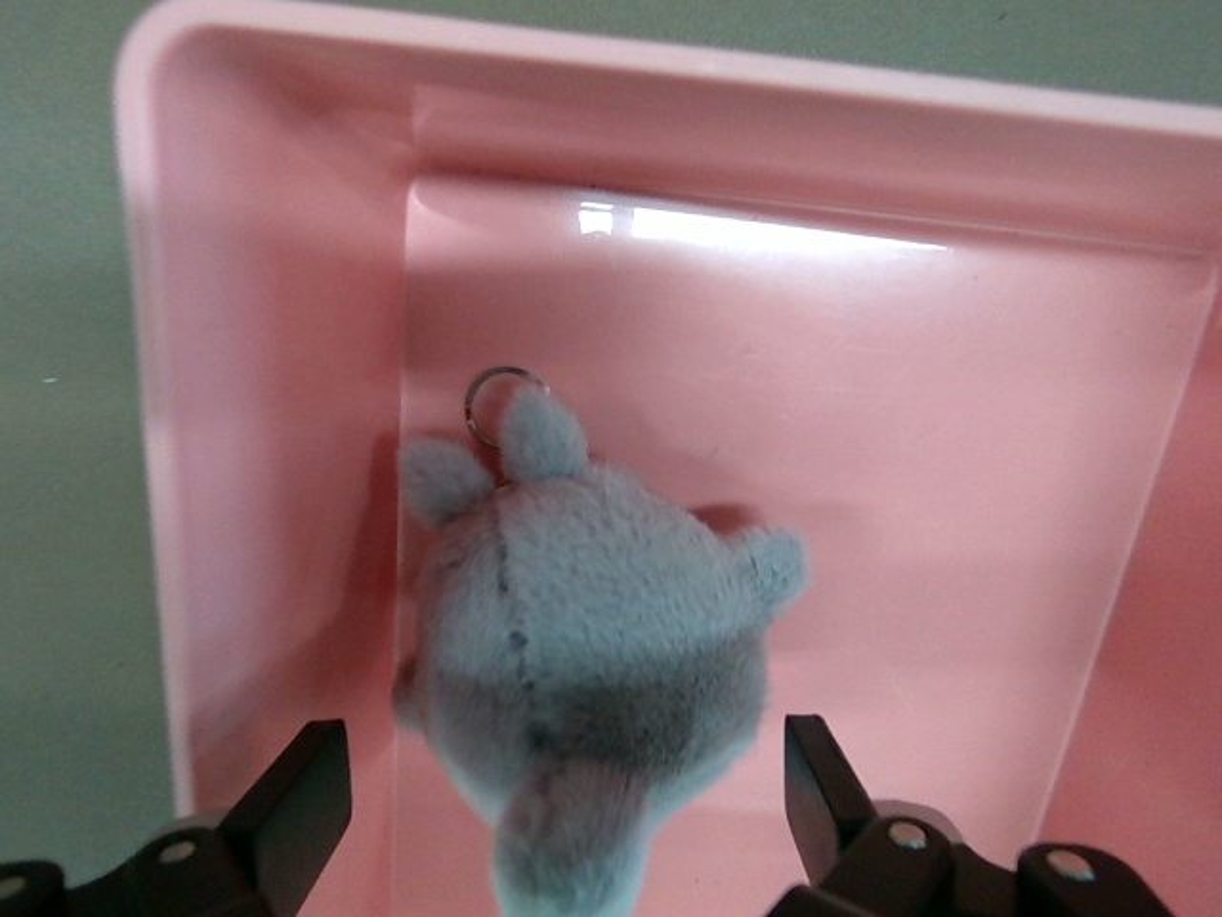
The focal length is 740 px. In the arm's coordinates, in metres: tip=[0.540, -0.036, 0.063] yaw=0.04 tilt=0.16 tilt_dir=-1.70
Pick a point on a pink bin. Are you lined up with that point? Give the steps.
Pink bin: pixel (892, 316)
Where the gripper would land: (566, 730)
Offset right in the image ≈ 0.085 m
Offset up in the image ≈ 0.085 m
Image right, in the arm's axes = (cos(yaw), sin(yaw)) = (cos(0.04), sin(0.04)) = (0.999, 0.040)
Image up, in the arm's axes = (-sin(yaw), cos(yaw)) = (-0.040, 0.999)
Move = offset right · image right + offset up · image up = 0.085 · (0.999, 0.040) + 0.085 · (-0.040, 0.999) = (0.082, 0.088) m
Goal = tip + move = (0.540, -0.036) + (0.082, 0.088) = (0.622, 0.052) m
Length of the move = √(0.082² + 0.088²) = 0.120 m
Lined up (within 0.02 m)? 0.120 ≥ 0.02, so no
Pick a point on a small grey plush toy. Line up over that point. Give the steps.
Small grey plush toy: pixel (583, 686)
Where the gripper would land: (566, 730)
Offset right in the image ≈ 0.004 m
Offset up in the image ≈ 0.015 m
Image right, in the arm's axes = (cos(yaw), sin(yaw)) = (cos(0.04), sin(0.04)) = (0.999, 0.040)
Image up, in the arm's axes = (-sin(yaw), cos(yaw)) = (-0.040, 0.999)
Move = offset right · image right + offset up · image up = 0.004 · (0.999, 0.040) + 0.015 · (-0.040, 0.999) = (0.003, 0.015) m
Goal = tip + move = (0.540, -0.036) + (0.003, 0.015) = (0.543, -0.021) m
Length of the move = √(0.003² + 0.015²) = 0.015 m
Lined up before moving (within 0.02 m)? 0.015 < 0.02, so yes
